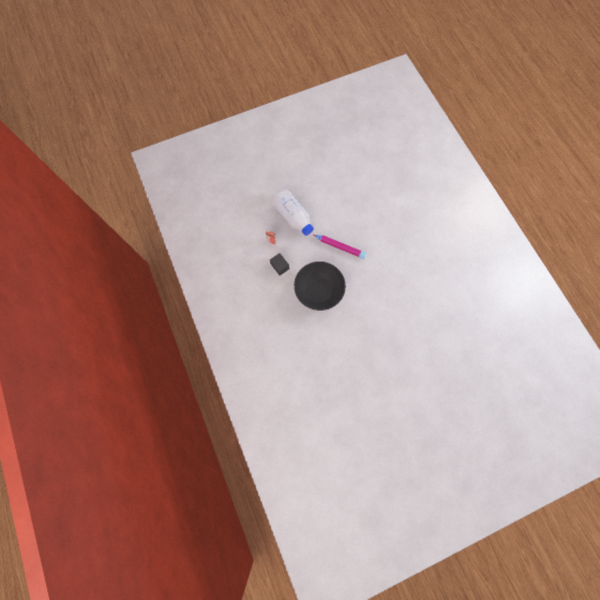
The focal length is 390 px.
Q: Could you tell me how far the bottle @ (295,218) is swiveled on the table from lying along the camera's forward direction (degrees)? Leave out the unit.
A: 37
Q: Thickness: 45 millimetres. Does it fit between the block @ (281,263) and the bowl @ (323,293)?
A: Nope
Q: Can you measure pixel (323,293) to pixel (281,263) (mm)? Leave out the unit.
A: 125
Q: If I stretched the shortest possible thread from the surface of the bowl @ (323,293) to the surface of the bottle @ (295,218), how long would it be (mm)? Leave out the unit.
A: 80
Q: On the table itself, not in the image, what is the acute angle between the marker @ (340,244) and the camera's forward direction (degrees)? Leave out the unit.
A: 66
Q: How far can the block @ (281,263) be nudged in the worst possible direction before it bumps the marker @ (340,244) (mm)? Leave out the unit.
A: 100
